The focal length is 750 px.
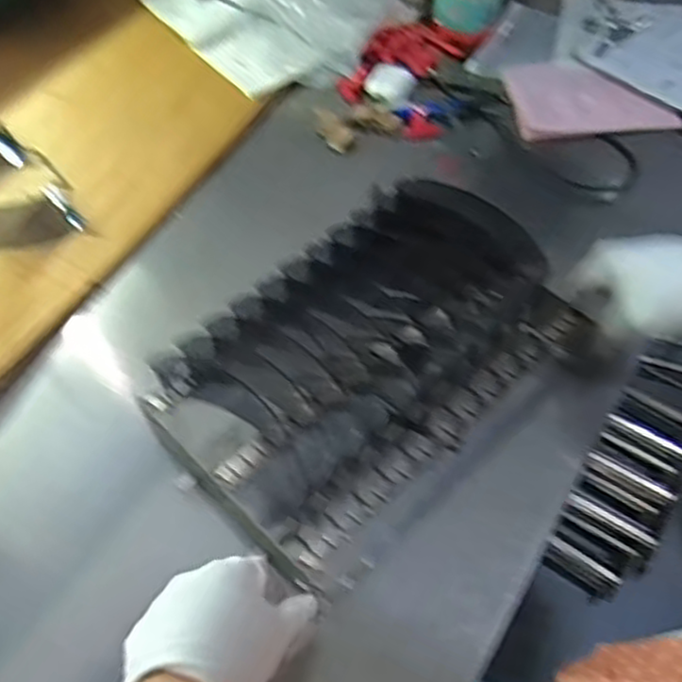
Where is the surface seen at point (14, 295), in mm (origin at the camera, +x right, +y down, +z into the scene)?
(-301, -42, 692)

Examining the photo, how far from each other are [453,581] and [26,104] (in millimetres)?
660

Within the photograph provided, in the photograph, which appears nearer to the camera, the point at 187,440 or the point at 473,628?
the point at 473,628

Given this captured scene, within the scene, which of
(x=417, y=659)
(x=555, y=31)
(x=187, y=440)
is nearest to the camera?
(x=417, y=659)

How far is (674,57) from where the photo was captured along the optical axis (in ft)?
2.913

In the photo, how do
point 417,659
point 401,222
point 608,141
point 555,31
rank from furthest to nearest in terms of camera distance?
point 555,31 → point 608,141 → point 401,222 → point 417,659

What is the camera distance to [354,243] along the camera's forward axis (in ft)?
1.887

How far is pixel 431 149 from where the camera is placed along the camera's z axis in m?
0.810

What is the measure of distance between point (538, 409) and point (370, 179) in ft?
0.977

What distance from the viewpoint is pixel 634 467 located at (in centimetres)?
134.1

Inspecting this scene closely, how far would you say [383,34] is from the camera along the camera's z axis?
0.900 m

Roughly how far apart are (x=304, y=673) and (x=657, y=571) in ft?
3.247

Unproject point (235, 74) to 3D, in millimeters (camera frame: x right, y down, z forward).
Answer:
(-121, -306, 861)

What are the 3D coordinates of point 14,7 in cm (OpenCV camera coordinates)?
(-35.7, -36.5, 82.1)

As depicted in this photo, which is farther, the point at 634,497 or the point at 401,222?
the point at 634,497

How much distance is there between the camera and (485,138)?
81.0cm

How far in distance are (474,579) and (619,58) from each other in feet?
2.104

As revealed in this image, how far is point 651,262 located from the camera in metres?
0.554

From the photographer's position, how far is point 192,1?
893 millimetres

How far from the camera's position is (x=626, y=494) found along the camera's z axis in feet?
4.105

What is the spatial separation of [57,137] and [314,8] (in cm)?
31.7

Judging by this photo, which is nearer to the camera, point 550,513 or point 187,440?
point 550,513

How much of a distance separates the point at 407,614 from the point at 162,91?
0.629 m
